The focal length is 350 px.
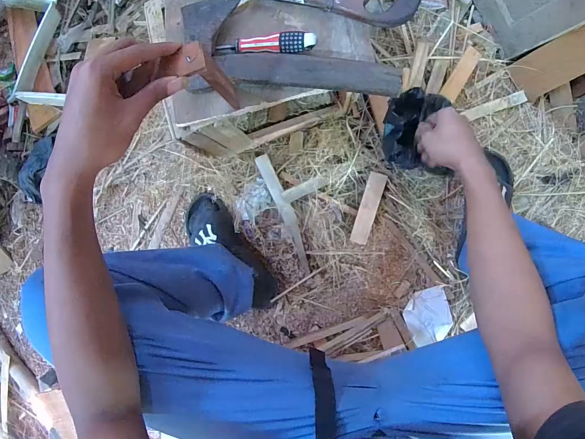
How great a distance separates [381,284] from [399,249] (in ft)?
0.289

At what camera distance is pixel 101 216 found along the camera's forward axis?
31.63 inches

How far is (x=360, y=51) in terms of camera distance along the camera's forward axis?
430 millimetres

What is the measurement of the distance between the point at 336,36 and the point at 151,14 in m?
0.298

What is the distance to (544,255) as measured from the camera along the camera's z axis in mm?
440

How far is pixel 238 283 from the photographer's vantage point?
61.3cm

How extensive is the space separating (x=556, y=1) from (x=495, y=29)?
18.3 centimetres

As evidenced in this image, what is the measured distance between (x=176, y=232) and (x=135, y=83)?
20.50 inches

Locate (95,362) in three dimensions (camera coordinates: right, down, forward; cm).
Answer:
(-16.7, 11.5, 23.9)

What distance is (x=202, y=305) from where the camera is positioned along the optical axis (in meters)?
0.561

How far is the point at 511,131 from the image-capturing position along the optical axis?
25.98 inches

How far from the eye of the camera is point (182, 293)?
1.675ft

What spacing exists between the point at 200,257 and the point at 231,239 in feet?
0.534

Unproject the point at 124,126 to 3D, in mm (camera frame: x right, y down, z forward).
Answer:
(-141, -73, 260)

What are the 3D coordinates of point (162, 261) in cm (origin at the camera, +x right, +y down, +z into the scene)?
(-19.7, 6.3, 50.4)

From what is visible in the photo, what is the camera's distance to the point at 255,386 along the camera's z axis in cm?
36.7

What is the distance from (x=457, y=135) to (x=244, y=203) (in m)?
0.462

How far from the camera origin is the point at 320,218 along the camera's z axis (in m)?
0.716
